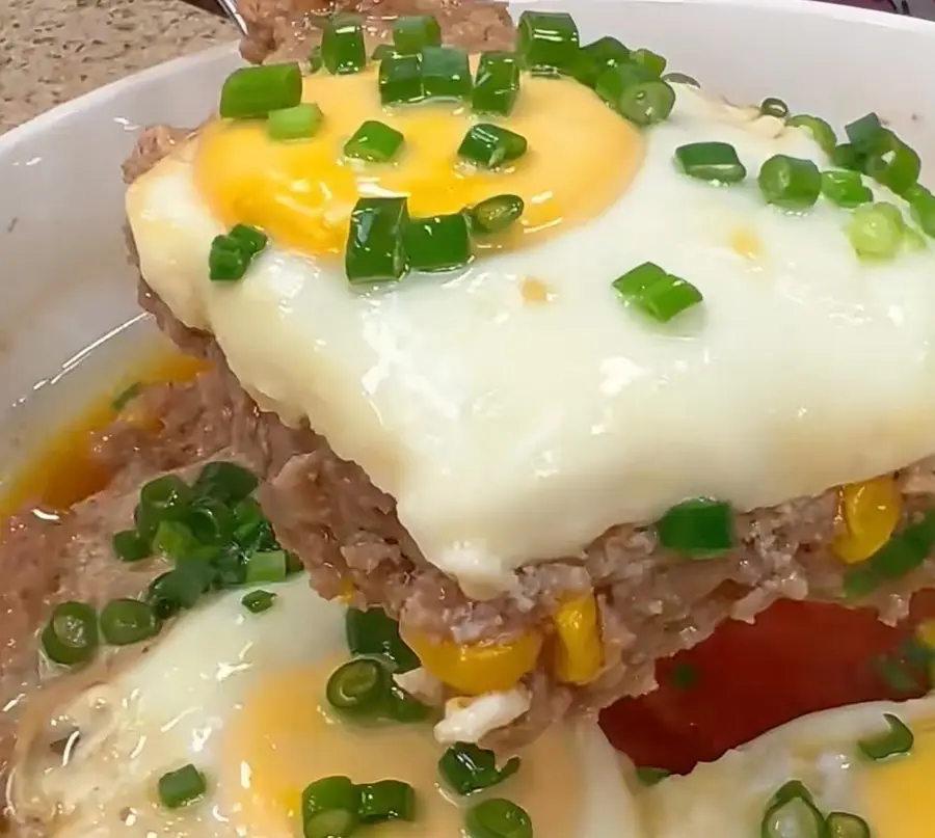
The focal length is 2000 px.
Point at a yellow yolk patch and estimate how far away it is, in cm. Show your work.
Position in the image: (423, 163)
Edges: (198, 176), (641, 151)
Size in pixels = √((641 − 198)² + (176 − 151)²) = 444 px
True size ≈ 3.8 cm
Depth = focal length × true size ÷ size in pixels = 2000 × 3.8 ÷ 444 = 17.1 cm
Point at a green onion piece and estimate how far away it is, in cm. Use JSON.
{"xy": [377, 241], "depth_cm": 16.5}
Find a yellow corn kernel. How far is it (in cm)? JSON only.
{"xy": [477, 661], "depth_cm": 16.1}
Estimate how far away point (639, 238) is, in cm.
17.0
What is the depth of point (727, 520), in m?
0.165
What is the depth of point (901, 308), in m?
0.169
